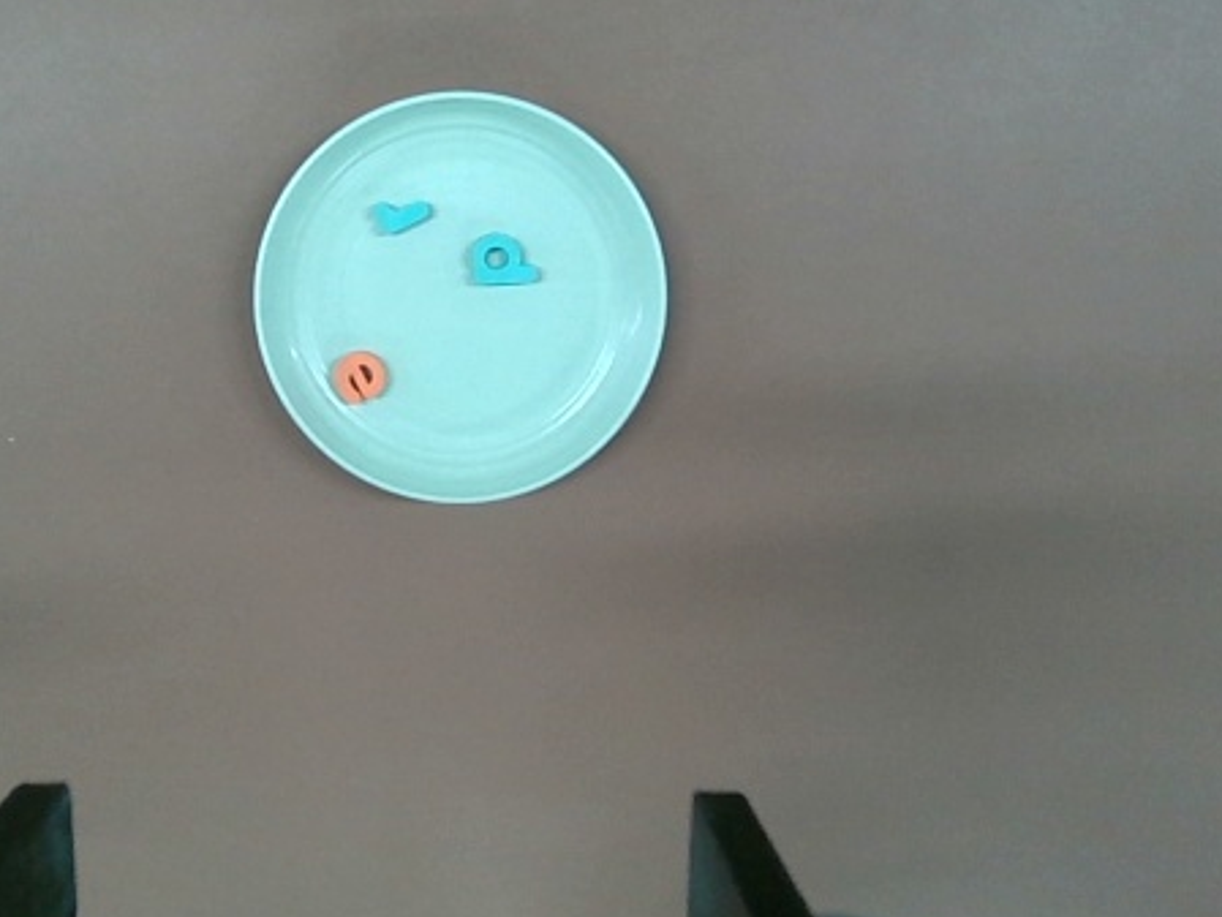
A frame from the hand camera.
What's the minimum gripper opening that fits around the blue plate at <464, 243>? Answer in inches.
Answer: Somewhere near 7.8 inches.
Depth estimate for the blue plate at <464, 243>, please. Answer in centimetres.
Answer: Roughly 51.8 centimetres.
